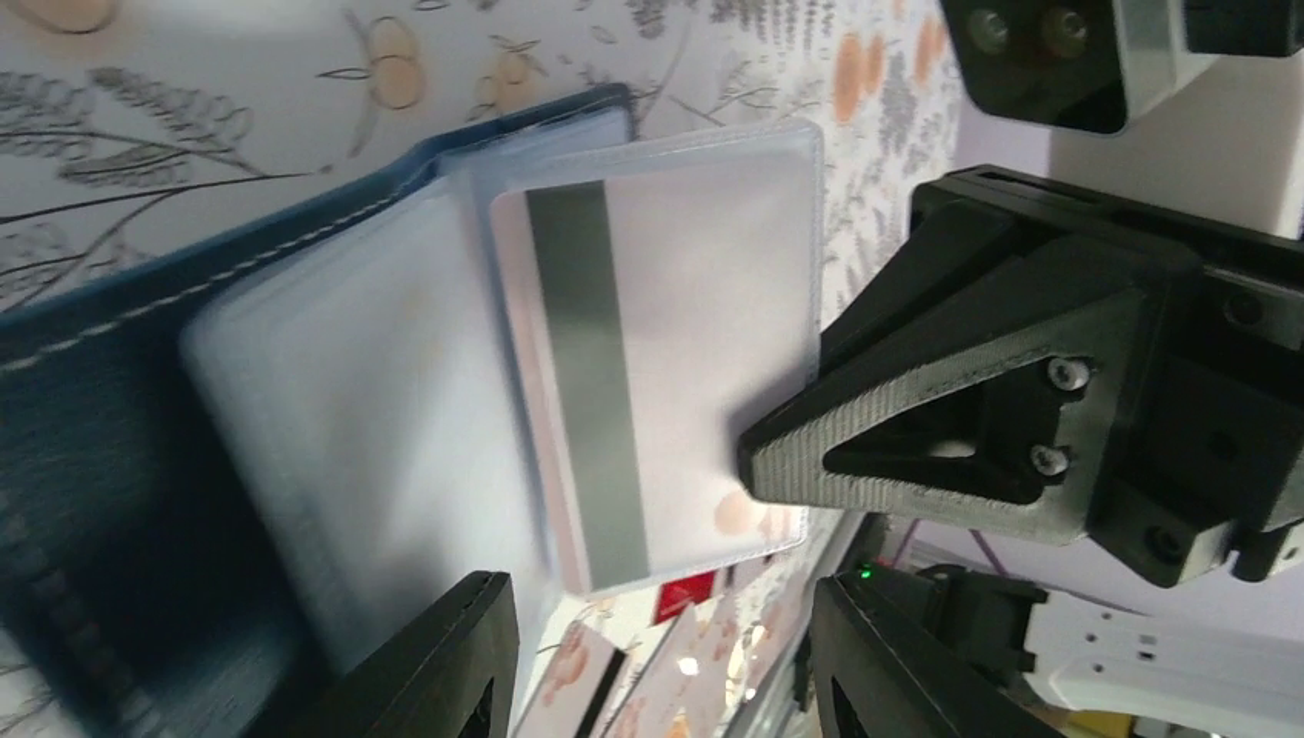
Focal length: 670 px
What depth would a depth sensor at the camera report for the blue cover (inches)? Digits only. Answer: 3.5
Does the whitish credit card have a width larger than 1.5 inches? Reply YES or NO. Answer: YES
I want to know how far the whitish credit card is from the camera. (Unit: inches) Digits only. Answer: 4.6
